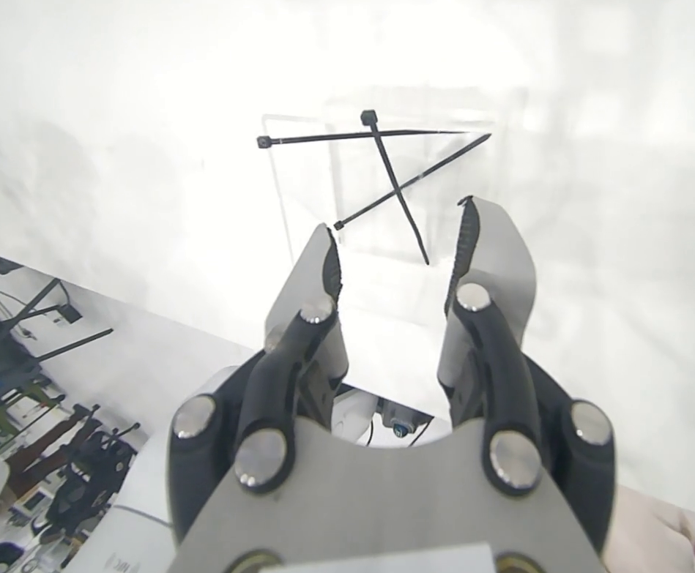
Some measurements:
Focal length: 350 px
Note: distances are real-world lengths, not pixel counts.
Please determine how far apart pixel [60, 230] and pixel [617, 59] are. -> ~45.8 cm
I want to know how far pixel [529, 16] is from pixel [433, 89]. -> ~4.3 cm
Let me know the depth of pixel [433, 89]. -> ~12.5 cm
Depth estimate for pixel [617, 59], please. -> ~9.0 cm
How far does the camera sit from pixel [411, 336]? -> ~22.4 cm
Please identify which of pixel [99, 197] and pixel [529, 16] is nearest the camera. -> pixel [529, 16]
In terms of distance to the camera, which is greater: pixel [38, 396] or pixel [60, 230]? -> pixel [38, 396]
